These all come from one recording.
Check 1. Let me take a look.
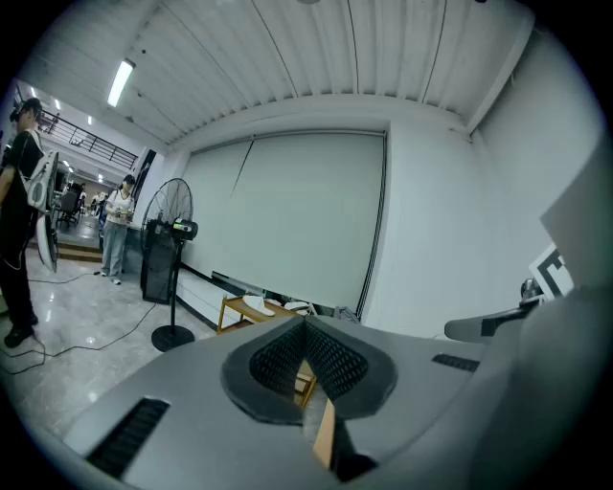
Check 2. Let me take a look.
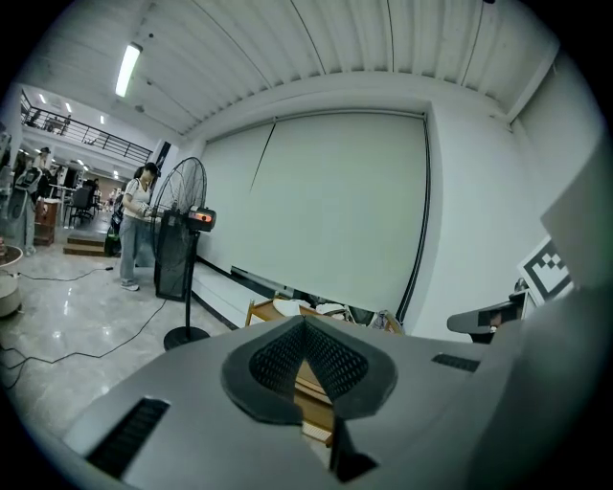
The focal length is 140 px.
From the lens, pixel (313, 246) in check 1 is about 1.4 m away.
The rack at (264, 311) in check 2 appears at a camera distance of 0.7 m.
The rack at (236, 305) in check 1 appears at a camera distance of 0.8 m.
